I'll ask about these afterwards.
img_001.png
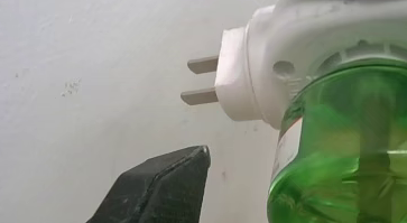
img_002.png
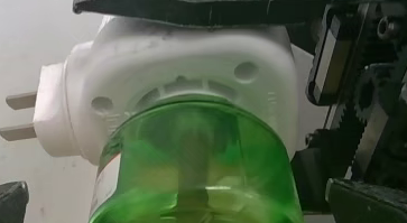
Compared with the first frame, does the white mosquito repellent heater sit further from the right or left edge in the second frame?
right
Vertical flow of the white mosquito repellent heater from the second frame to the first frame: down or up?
up
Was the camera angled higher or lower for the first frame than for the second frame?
lower
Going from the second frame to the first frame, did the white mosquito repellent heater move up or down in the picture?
up
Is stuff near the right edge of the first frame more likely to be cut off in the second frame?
no
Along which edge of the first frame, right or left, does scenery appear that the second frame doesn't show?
left
